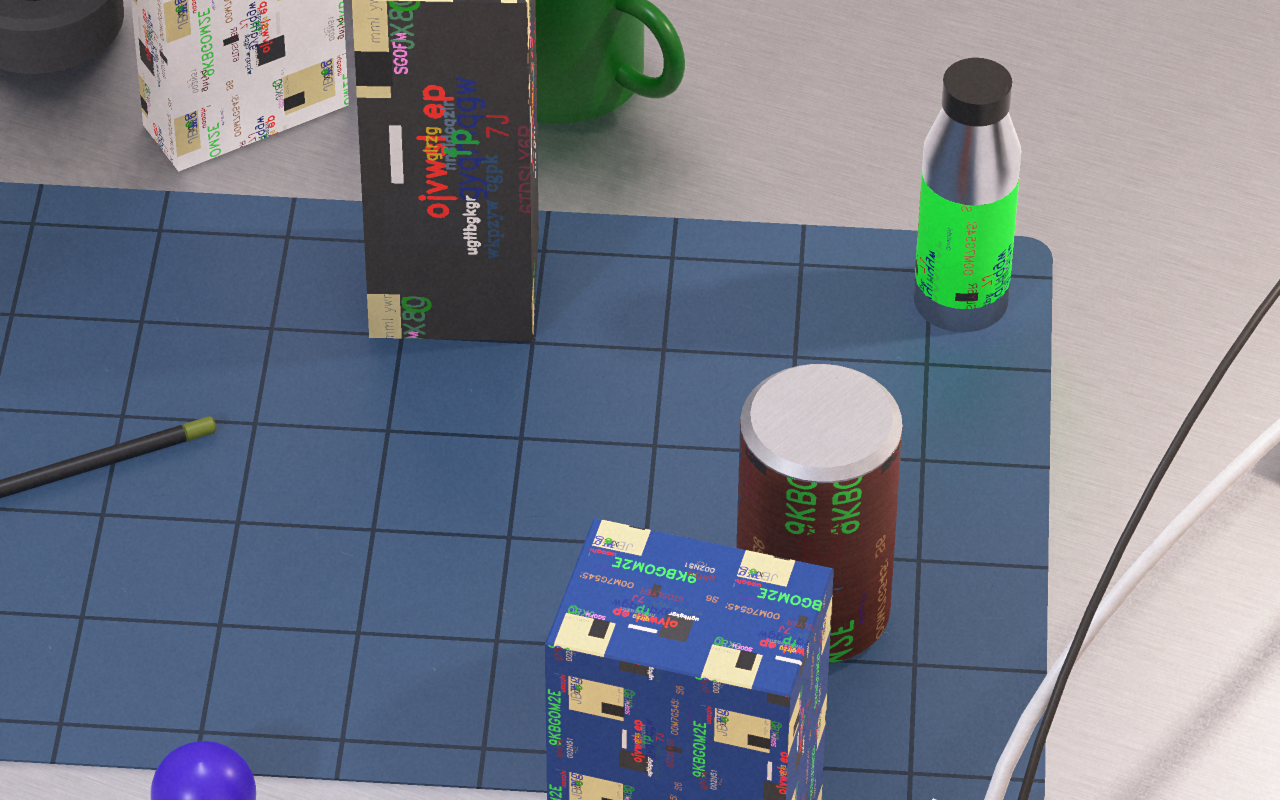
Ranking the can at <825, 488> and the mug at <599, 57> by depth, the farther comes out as the mug.
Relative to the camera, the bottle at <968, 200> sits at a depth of 2.07 m.
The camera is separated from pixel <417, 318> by 2.11 m.
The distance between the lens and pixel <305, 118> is 2.22 m.
